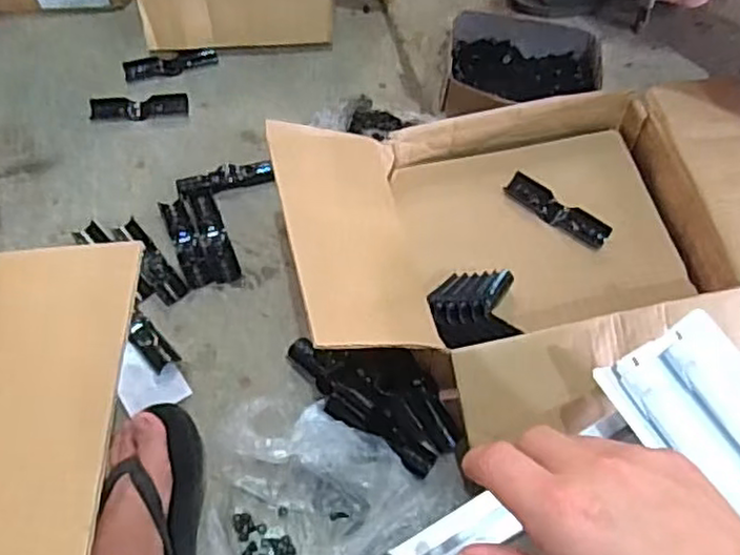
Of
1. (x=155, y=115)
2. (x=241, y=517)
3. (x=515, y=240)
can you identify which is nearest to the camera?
(x=241, y=517)

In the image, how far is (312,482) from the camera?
0.737 m

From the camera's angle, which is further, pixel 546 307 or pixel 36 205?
pixel 36 205

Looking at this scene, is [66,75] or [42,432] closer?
[42,432]

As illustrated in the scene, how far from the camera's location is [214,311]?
847 mm

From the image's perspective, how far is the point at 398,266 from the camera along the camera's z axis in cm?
70.6

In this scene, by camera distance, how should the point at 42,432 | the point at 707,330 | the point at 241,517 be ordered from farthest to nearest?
1. the point at 241,517
2. the point at 707,330
3. the point at 42,432

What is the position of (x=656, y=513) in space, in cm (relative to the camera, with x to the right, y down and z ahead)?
(10.6, 8.7, 25.8)

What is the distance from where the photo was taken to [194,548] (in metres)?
0.712

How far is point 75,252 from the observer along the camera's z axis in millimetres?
550

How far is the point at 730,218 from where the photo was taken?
29.16 inches

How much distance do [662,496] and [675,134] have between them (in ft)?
2.070

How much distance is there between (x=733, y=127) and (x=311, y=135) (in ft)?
1.565

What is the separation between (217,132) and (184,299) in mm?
254

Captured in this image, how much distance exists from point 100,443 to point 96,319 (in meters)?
0.096

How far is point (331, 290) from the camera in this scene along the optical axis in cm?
64.7

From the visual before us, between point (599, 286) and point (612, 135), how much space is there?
21.7 centimetres

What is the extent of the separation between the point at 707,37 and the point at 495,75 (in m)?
0.371

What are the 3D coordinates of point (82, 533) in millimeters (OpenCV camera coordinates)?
(-178, 158, 449)

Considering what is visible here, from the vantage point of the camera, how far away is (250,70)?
3.387 feet

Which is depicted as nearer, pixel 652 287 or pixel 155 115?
pixel 652 287

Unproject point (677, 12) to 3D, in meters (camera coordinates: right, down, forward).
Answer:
(0.486, -0.420, 1.098)

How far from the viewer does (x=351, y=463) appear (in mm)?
728
